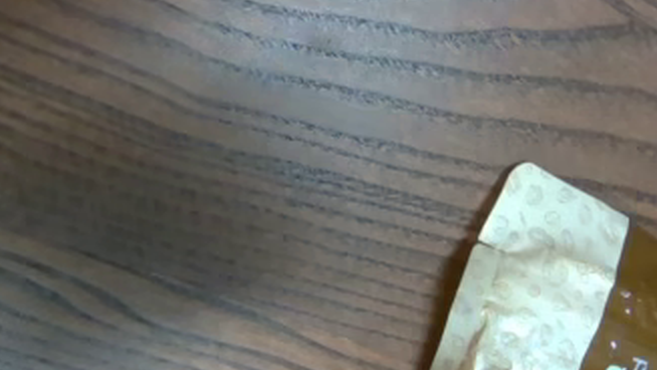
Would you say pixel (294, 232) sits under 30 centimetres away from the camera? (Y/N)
Y.
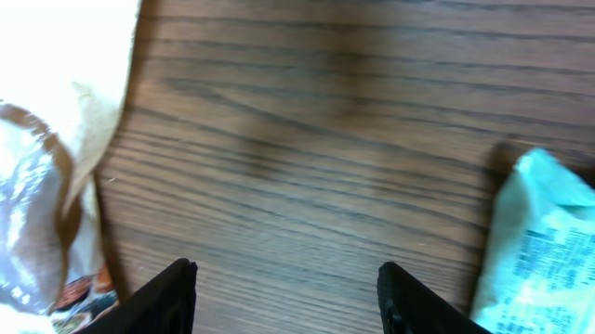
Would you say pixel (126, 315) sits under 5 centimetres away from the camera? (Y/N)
N.
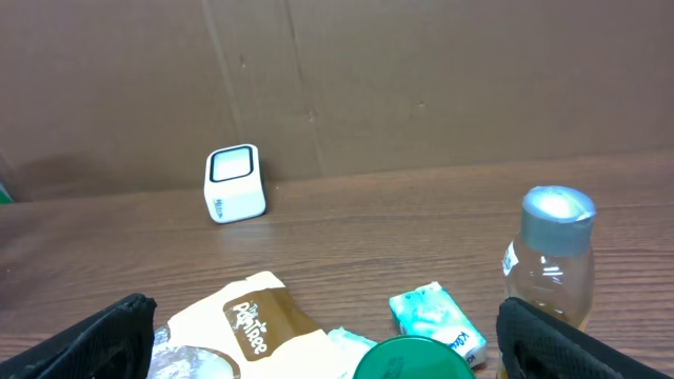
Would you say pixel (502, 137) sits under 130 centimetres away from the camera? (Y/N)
Y.
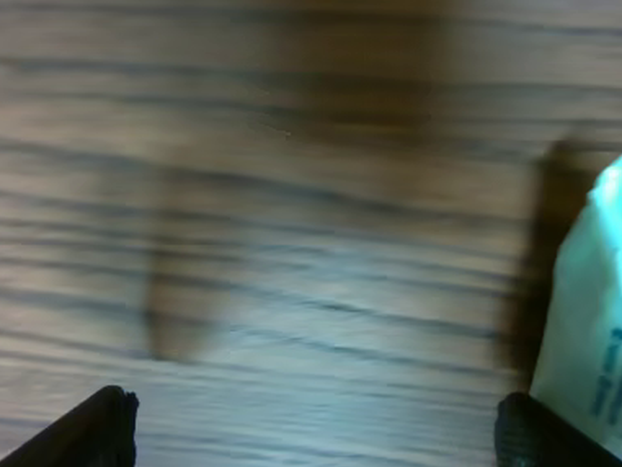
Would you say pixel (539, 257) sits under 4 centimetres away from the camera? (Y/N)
N.
